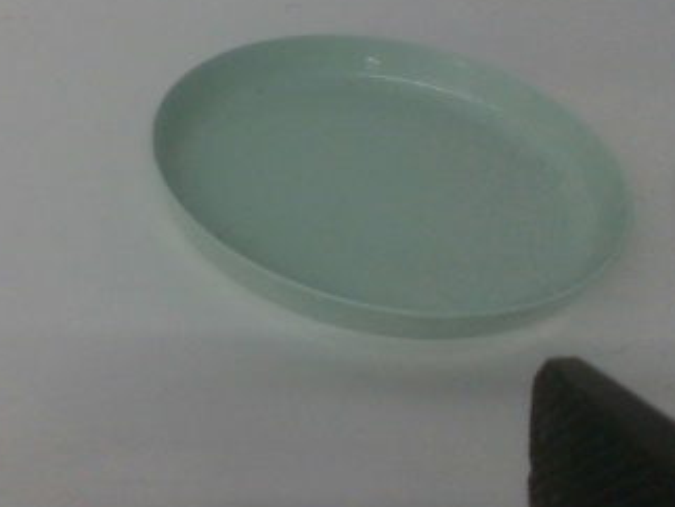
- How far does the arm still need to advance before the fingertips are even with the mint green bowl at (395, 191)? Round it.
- About 25 centimeters along the axis.
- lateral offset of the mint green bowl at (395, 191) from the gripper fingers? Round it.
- Around 6 centimeters to the right.
